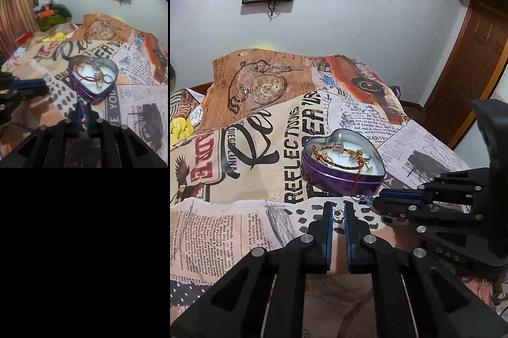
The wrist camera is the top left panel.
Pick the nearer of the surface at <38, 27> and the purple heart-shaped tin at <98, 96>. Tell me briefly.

The purple heart-shaped tin at <98, 96>, it seems.

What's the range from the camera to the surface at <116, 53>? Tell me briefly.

Around 22.4 cm.

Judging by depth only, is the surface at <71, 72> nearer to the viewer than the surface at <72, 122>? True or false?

false

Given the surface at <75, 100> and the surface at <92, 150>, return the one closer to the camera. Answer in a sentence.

It's the surface at <92, 150>.

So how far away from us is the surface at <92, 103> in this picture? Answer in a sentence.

It's 13.6 cm away.

